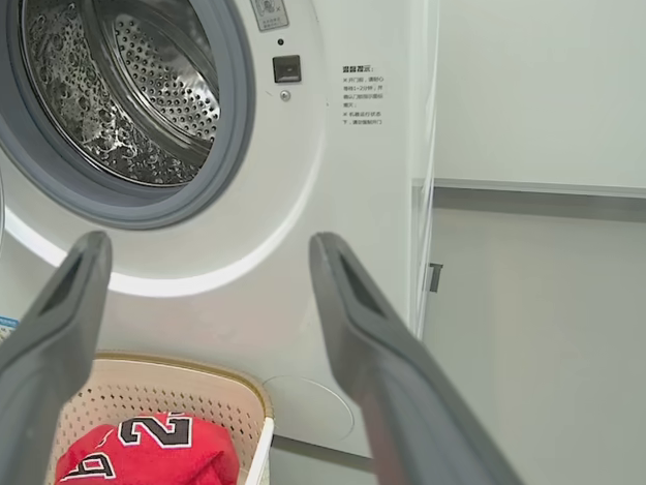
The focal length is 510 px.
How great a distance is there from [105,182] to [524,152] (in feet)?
2.534

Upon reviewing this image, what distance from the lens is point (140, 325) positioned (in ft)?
1.897

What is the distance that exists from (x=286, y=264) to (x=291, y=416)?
0.208 meters

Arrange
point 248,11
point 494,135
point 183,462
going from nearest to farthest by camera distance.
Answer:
point 248,11 → point 183,462 → point 494,135

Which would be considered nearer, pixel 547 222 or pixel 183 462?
pixel 183 462

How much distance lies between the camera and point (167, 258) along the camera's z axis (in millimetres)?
535

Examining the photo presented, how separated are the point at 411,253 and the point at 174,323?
0.886ft

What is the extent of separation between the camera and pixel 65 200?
52.1 centimetres

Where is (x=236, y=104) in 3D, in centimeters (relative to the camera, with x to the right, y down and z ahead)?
(-7.1, -11.4, 41.4)

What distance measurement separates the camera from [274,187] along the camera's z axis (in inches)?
17.92

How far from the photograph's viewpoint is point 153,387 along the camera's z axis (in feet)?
1.947

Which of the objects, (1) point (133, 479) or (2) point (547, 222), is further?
(2) point (547, 222)

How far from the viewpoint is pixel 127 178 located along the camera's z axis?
52.5 cm

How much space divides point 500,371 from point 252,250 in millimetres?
415

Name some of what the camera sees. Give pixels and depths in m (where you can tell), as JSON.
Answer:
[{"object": "steel drum", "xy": [120, 57]}, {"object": "cream basket", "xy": [254, 419]}, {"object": "white washing machine", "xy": [357, 171], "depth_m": 0.411}]

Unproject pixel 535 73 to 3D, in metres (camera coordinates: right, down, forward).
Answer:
(0.344, -0.283, 0.938)

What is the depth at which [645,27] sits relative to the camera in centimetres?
87.1

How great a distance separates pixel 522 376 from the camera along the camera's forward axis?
747mm
